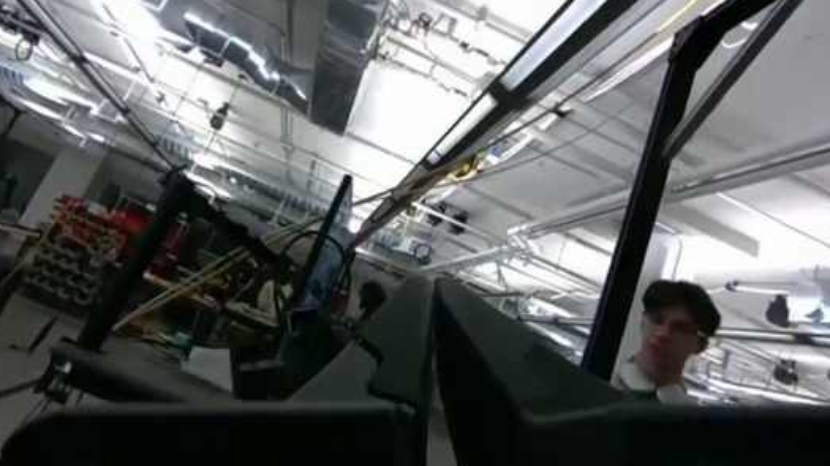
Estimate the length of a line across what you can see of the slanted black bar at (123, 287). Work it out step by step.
Real span: about 38.4 cm
Edge pixels: (88, 347), (187, 179)
Span in the image = sqrt((187 - 88)^2 + (347 - 179)^2) = 195 px
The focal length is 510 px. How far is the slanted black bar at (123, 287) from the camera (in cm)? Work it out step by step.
Distance from the camera = focal length * real span / span in the image = 510 * 38.4 / 195 = 100.4 cm
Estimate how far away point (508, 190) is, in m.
4.813
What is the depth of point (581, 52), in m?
1.731
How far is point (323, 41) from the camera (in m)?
3.199
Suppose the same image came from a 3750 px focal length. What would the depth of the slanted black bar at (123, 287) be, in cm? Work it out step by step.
Distance from the camera = focal length * real span / span in the image = 3750 * 38.4 / 195 = 738.5 cm
